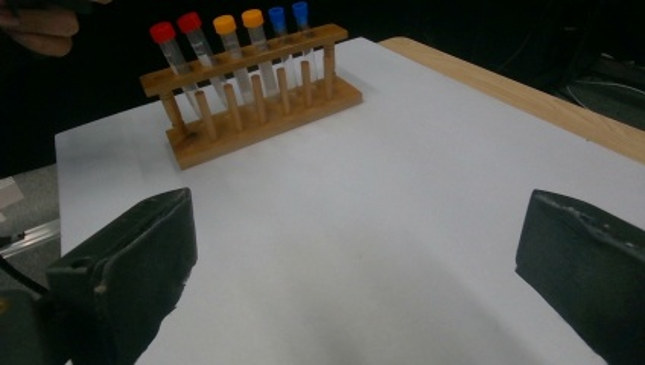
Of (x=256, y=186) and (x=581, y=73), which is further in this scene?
(x=581, y=73)

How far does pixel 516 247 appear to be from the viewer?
0.262 metres

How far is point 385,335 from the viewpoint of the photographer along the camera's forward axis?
0.721ft

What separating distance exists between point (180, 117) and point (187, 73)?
56mm

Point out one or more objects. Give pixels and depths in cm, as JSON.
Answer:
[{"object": "wooden tube rack", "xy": [259, 114], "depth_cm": 38.6}]

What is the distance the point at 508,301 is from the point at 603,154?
0.713ft

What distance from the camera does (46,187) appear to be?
1339mm

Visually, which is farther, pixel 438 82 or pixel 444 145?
pixel 438 82

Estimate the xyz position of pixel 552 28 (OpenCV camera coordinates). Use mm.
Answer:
(919, -614, 1307)

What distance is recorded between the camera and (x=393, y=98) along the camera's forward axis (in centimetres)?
44.2

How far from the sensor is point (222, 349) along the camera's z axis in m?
0.220

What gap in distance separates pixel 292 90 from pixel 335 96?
0.195 feet

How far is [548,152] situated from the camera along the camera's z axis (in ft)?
1.118

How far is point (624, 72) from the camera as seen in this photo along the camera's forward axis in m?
1.622

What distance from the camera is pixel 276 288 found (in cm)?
25.1

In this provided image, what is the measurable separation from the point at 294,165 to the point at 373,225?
11.5cm

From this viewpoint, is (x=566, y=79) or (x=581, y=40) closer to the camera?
(x=581, y=40)

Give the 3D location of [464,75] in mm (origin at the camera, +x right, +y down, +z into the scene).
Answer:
(222, -167, 514)
